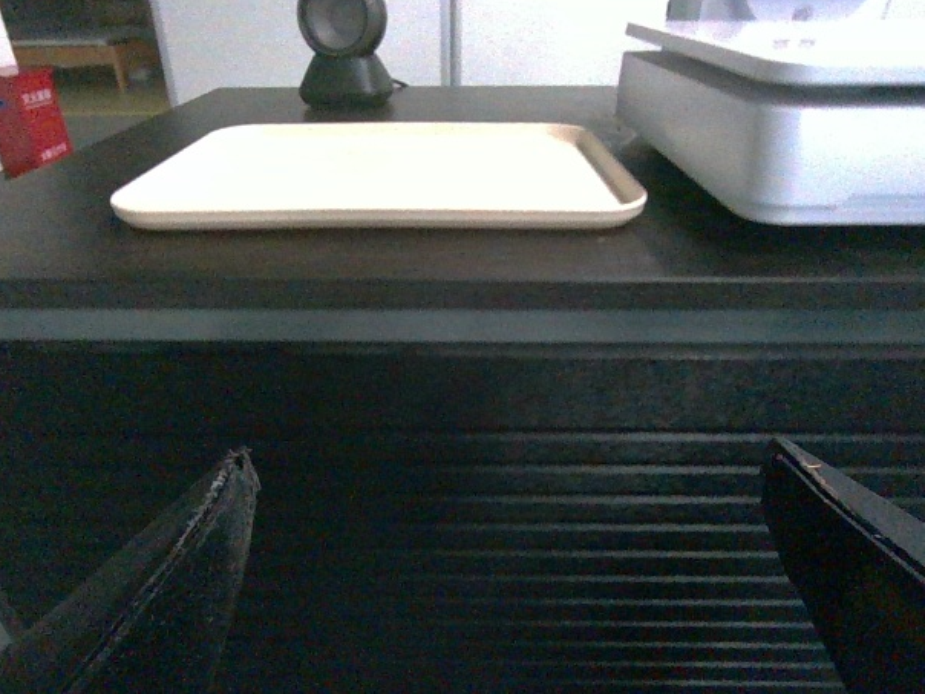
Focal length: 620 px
fingertips to the tray near x=549, y=187: 33.3 centimeters
gripper lateral delta to the scale near x=794, y=120: right by 14.7 centimeters
TCP to the scale near x=794, y=120 along tool axis: 21.1 centimeters
